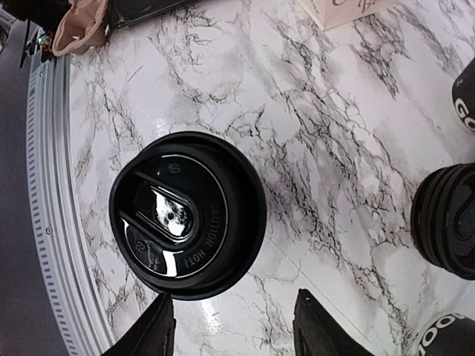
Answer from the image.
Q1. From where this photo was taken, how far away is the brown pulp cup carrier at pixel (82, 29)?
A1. 318 mm.

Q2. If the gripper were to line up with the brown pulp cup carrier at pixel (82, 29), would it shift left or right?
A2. Left.

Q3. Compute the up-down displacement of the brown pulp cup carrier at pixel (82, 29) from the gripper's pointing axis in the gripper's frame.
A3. 162 mm up.

